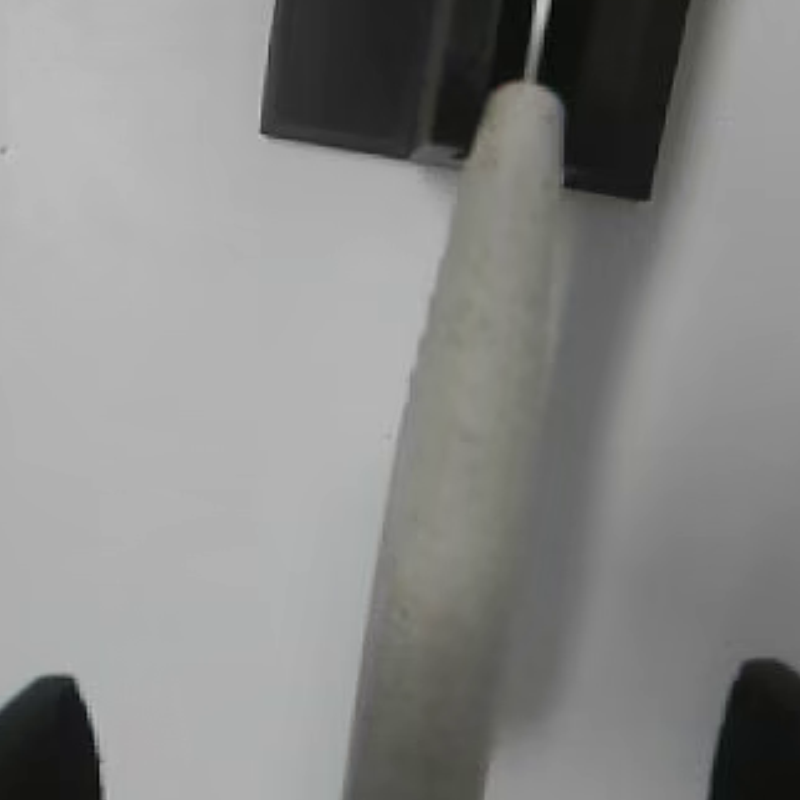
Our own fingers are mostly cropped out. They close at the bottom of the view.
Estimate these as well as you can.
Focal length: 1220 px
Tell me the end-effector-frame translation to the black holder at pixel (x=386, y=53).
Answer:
left 0.2 centimeters, up 5.7 centimeters, forward 14.8 centimeters
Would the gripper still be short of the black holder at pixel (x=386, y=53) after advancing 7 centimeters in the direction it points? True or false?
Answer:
true
